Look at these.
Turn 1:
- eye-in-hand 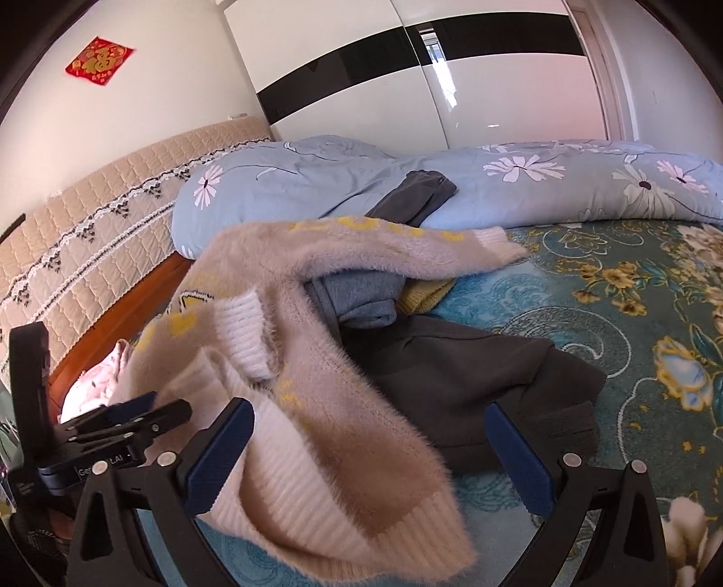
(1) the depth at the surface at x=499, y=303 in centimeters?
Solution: 27.2 cm
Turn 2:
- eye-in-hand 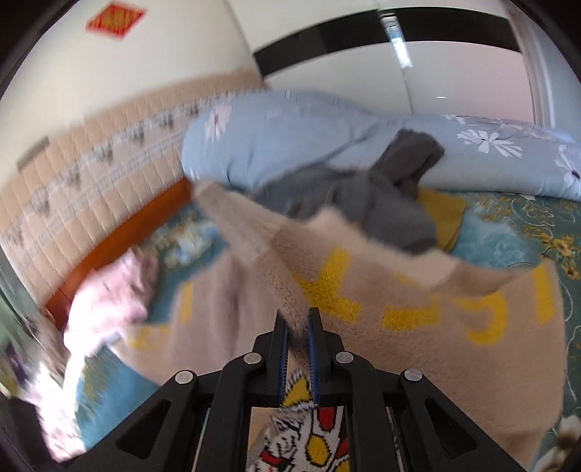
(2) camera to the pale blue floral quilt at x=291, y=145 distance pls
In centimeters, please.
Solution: 59.6 cm
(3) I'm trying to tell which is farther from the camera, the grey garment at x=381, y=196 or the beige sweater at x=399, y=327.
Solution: the grey garment
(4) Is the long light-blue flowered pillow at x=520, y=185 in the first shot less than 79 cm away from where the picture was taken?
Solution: yes
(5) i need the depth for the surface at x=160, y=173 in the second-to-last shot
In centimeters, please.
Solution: 75.5 cm
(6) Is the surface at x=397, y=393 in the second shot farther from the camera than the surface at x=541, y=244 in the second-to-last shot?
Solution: no
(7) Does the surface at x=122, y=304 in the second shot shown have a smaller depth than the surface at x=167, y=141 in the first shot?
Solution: yes
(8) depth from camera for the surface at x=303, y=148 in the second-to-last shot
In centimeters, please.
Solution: 82.5 cm
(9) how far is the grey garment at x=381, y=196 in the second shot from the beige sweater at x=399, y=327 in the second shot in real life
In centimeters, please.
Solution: 18.5 cm
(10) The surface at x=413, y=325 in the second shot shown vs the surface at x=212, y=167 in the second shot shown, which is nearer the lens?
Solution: the surface at x=413, y=325 in the second shot shown
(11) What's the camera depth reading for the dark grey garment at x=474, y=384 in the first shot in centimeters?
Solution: 18.2 cm
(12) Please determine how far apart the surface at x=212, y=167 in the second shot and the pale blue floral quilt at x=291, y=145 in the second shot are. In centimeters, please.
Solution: 29.6 cm
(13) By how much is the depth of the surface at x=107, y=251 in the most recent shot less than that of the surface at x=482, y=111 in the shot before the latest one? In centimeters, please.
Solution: 48.9 cm
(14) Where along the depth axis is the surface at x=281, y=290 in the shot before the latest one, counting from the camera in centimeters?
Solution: 24.3 cm
